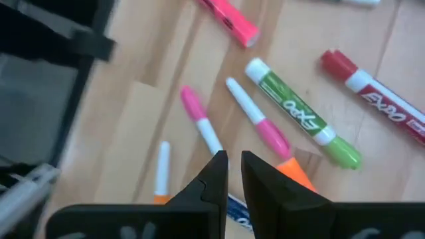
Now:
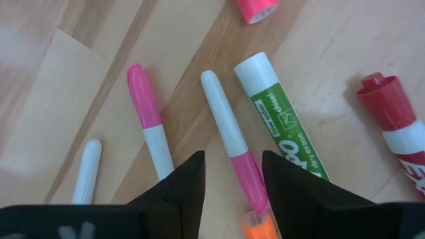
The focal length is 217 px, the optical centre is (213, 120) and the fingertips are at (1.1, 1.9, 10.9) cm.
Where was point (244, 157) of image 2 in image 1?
[264, 122]
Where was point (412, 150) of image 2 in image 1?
[363, 85]
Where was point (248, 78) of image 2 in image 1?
[254, 72]
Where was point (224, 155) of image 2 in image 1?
[250, 125]
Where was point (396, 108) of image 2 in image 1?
[344, 66]
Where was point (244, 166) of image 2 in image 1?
[265, 129]
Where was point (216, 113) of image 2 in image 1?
[239, 100]
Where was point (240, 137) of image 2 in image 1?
[258, 111]
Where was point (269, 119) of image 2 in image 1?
[272, 92]
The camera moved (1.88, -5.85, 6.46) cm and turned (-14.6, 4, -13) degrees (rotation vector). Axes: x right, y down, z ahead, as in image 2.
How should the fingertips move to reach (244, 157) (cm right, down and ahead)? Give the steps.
Same point in image 1: (264, 122)
Lens distortion: small
With the camera's turn undone = (264, 122) rotated by (14.6, -4, 13) degrees = (254, 76)
Parallax in y = 76 - 157 = -81 px
Pixels from centre = 76 - 120 = -44 px
Depth = (focal length · move down - pixels from centre · move ahead) / parallax = (217 · (-5.85) - (-44) · 6.46) / (-81) = (-1269.45 - (-284.24)) / (-81) = -985.21 / (-81) = 12.2 cm
Right of the camera = (x - centre x) · depth / focal length = (244 - 213) · 12.2 / 217 = 1.7 cm
Down from the camera = (y - centre y) · depth / focal length = (157 - 120) · 12.2 / 217 = 2.1 cm
Offset = (right, down, depth) - fingertips = (1.7, 2.1, 12.2) - (1.1, 1.9, 10.9) = (0.6, 0.2, 1.3) cm
Between the fingers? maybe
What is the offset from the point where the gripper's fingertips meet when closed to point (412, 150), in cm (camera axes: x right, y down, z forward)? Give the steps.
Same point in image 1: (363, 85)
Lens distortion: small
With the camera's turn undone = (363, 85) rotated by (14.6, -4, 13) degrees = (359, 63)
Parallax in y = 63 - 150 = -87 px
Pixels from centre = 63 - 120 = -57 px
Depth = (focal length · move down - pixels from centre · move ahead) / parallax = (217 · (-5.85) - (-57) · 6.46) / (-87) = (-1269.45 - (-368.22)) / (-87) = -901.23 / (-87) = 10.4 cm
Right of the camera ≈ 9.7 cm
Down from the camera ≈ 1.4 cm
Offset = (right, down, depth) - fingertips = (9.7, 1.4, 10.4) - (1.1, 1.9, 10.9) = (8.6, -0.5, -0.5) cm
Between the fingers? no
